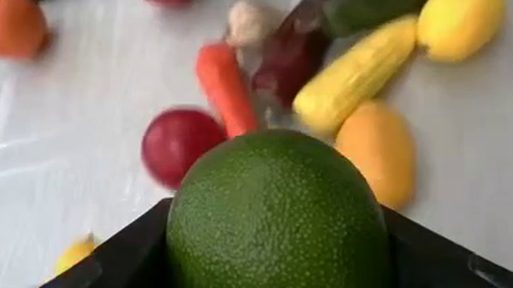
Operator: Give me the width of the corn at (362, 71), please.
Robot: 3.6 centimeters
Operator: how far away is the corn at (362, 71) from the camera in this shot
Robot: 32.0 centimeters
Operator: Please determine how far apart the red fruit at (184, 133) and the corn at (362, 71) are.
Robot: 13.9 centimeters
